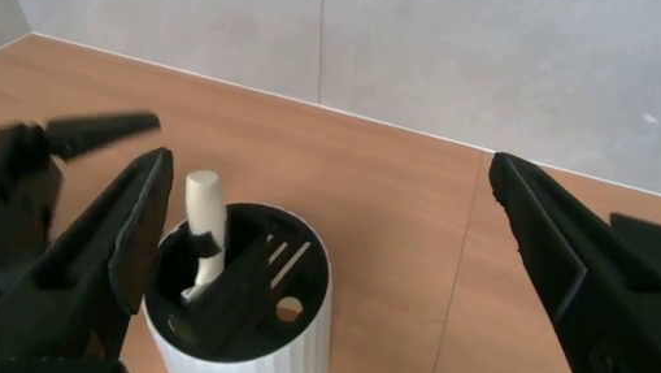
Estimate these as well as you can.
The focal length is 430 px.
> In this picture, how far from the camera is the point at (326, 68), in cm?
68.4 cm
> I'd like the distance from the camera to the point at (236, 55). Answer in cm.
73.4 cm
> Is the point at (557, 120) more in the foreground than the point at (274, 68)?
yes
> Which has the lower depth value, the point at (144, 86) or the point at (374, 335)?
the point at (374, 335)
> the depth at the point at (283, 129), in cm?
76.9 cm
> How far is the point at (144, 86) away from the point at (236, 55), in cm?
24.7 cm
